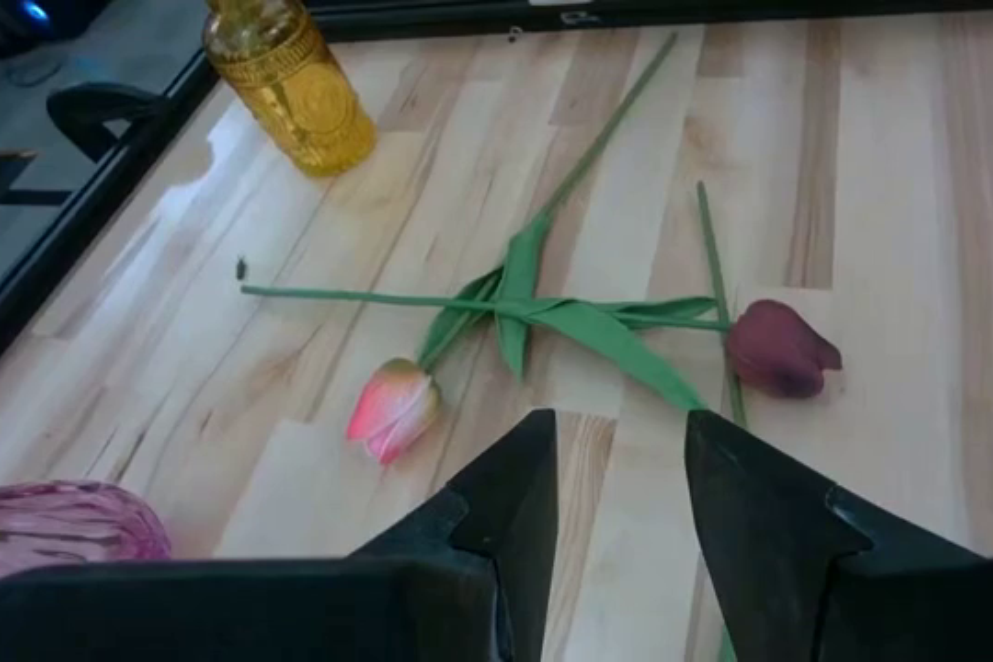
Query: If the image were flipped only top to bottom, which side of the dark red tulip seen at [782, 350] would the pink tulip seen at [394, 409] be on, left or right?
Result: Left
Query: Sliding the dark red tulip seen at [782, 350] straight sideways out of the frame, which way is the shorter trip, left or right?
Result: Right
